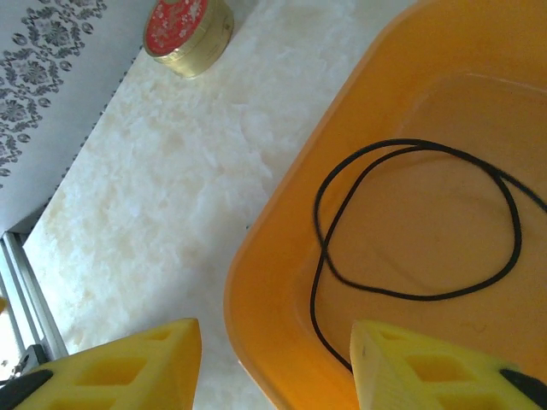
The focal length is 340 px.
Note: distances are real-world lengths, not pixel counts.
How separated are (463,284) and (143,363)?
189 mm

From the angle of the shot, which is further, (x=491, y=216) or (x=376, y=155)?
(x=376, y=155)

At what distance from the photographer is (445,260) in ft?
0.671

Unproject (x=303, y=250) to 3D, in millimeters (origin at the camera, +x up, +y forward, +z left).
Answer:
(-31, 245, -22)

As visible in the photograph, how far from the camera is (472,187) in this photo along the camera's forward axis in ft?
0.678

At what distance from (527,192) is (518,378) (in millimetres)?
169

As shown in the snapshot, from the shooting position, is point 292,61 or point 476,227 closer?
point 476,227

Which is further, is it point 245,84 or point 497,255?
point 245,84

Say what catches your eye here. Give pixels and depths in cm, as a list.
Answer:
- orange tray [273,282]: 23.4 cm

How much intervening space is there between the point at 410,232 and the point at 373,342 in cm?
15.9

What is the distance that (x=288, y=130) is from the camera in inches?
11.51

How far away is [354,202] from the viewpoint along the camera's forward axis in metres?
0.242

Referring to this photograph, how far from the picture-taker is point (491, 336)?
18.4cm

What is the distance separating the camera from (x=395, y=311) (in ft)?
0.697

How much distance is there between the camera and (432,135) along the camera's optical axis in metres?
0.225

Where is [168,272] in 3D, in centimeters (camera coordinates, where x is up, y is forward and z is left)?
(-6.2, 32.4, 10.1)

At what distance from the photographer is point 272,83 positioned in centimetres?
31.4

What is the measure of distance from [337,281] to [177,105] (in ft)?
0.878
